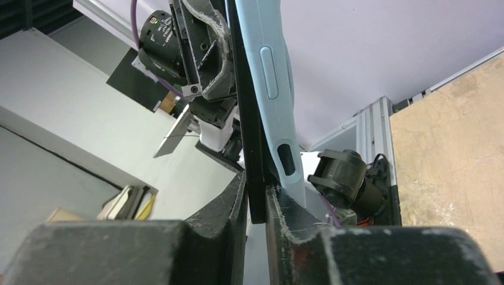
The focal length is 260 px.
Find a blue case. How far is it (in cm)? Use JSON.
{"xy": [260, 17], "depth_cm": 8.4}
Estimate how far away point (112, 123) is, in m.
2.561
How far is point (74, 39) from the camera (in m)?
2.850
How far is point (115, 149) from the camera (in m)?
2.470
